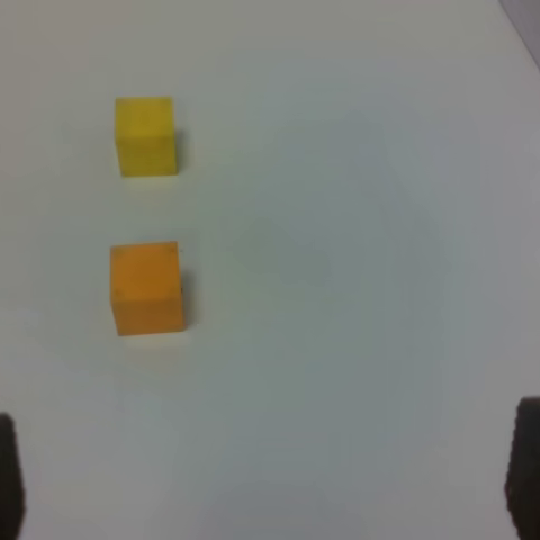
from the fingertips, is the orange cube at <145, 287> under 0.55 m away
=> Yep
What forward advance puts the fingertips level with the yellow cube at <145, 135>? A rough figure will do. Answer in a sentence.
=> That'd be 0.36 m.
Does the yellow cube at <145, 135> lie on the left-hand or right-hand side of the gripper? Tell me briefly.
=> Easy: left.
